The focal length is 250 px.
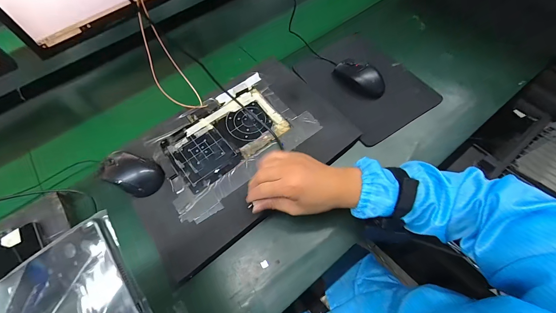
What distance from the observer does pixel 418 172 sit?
361 millimetres

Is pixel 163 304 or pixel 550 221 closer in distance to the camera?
pixel 550 221

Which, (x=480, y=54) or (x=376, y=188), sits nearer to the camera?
(x=376, y=188)

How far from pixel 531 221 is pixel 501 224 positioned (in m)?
0.028

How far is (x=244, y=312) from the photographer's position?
0.358 meters

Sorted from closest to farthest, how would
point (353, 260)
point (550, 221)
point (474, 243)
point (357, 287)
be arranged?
point (550, 221) → point (474, 243) → point (357, 287) → point (353, 260)

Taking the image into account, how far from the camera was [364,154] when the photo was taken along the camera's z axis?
1.692 feet

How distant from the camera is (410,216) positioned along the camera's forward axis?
364 millimetres

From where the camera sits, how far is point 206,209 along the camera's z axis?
402mm

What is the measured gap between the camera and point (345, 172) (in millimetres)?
374

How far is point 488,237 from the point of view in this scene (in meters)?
0.321

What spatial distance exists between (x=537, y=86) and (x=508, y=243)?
0.502 m

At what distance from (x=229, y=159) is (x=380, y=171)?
0.803 feet

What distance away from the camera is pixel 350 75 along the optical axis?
0.533 meters

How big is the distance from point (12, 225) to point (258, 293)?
0.397 m

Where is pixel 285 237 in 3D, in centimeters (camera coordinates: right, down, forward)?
(1.1, 13.2, 40.8)

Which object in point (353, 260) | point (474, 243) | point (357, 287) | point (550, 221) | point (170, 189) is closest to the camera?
point (550, 221)

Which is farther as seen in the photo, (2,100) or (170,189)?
(2,100)

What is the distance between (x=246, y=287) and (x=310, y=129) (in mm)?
280

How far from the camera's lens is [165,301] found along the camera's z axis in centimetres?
36.3

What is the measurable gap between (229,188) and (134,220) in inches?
6.80

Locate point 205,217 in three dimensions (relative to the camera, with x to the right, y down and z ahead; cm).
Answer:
(-11.5, 9.6, 39.6)

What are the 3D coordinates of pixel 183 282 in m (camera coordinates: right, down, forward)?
(-0.143, 0.191, 0.378)
